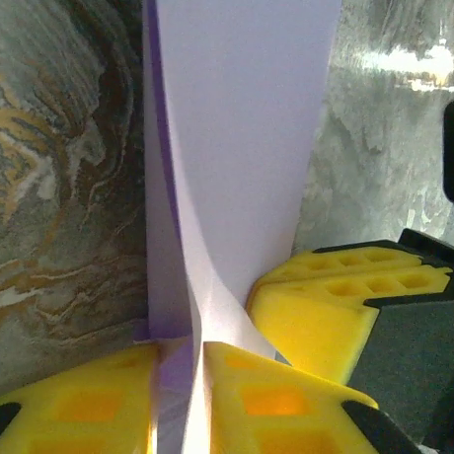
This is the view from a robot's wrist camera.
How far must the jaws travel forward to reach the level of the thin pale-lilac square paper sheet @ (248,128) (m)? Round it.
0.04
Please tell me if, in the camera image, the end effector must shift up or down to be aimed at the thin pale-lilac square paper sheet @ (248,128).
up
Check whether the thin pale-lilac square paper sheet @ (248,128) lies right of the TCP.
Yep
